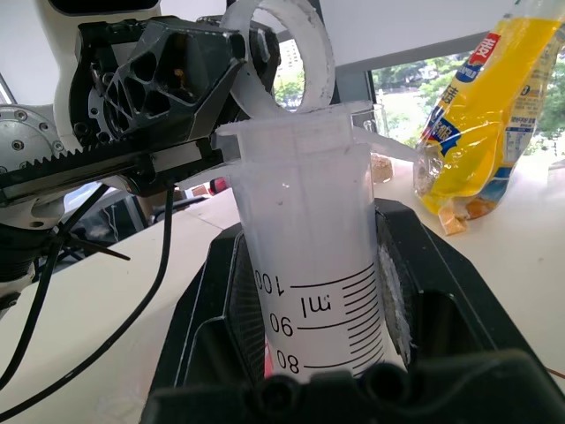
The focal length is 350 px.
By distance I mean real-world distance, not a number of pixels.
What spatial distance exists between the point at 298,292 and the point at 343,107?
0.041 metres

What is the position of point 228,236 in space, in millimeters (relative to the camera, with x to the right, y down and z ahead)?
(-12, 6, 86)

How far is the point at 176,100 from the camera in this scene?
8.5cm

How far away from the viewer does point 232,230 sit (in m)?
0.089

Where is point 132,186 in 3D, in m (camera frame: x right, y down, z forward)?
(-0.049, -0.008, 0.118)

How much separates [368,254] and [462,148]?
0.884 feet

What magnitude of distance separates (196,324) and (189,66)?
0.057 meters

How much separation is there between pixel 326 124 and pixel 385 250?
32 millimetres

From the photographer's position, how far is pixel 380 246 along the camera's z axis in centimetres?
8.4

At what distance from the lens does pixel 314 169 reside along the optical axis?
73 millimetres

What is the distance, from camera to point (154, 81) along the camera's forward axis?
0.276 feet

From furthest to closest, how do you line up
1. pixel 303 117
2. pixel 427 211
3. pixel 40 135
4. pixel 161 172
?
pixel 427 211, pixel 40 135, pixel 161 172, pixel 303 117

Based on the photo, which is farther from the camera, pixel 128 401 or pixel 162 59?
pixel 128 401

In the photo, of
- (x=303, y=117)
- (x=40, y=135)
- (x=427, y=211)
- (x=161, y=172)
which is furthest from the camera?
(x=427, y=211)

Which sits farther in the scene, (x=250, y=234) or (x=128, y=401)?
(x=128, y=401)

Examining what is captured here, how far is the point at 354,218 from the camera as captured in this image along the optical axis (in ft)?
0.254

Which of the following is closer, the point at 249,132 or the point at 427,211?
the point at 249,132

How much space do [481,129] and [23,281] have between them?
1.208 ft

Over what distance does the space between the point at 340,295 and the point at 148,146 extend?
0.233 ft

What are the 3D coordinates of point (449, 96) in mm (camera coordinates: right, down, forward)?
(160, -107, 322)

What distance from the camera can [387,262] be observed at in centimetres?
7.8

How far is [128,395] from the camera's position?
0.766 feet

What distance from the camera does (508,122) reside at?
0.282 meters
